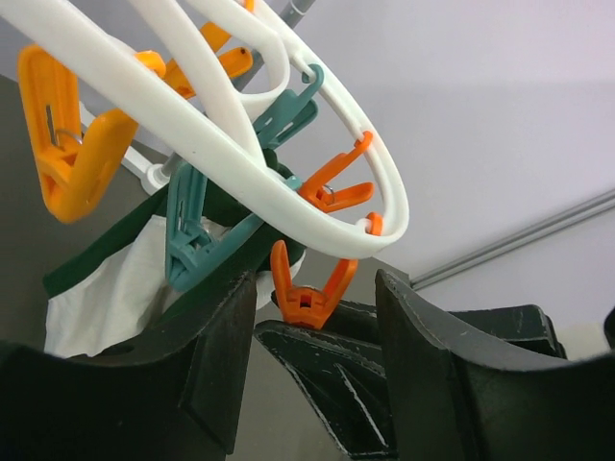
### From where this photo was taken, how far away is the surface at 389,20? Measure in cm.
52.1 centimetres.

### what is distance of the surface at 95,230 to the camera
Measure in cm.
57.4 centimetres.

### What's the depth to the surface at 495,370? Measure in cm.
5.2 centimetres.

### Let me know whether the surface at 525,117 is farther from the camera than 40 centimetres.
Yes.

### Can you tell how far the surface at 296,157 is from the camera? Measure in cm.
73.9 centimetres.

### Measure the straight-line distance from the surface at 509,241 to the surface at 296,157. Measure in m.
0.587 metres.

